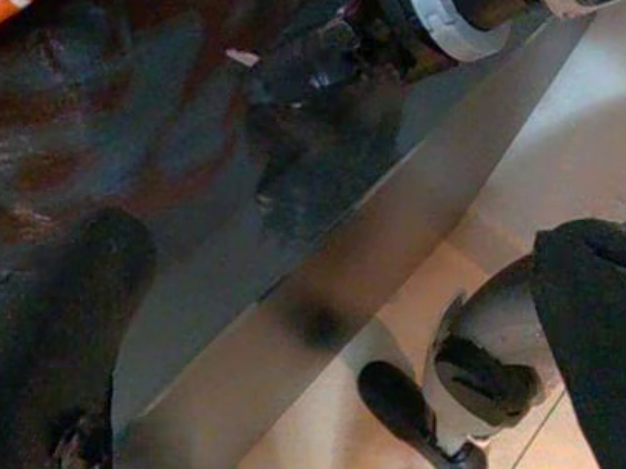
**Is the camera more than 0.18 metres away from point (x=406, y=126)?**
Yes.

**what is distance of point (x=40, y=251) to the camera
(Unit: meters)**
0.078 metres.

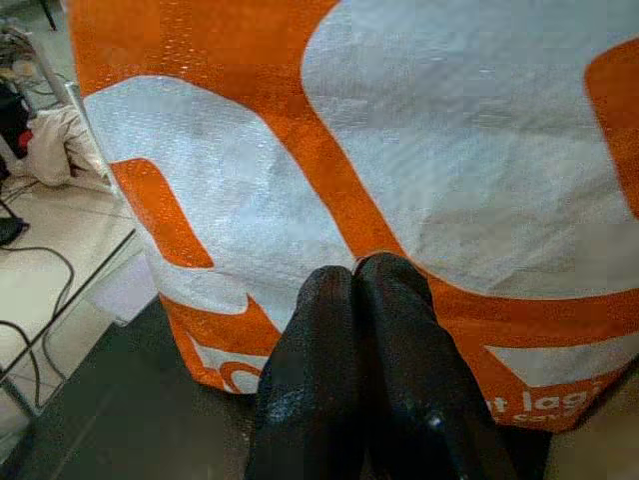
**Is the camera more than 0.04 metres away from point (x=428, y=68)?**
Yes.

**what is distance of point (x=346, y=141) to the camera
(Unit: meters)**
0.121 metres.

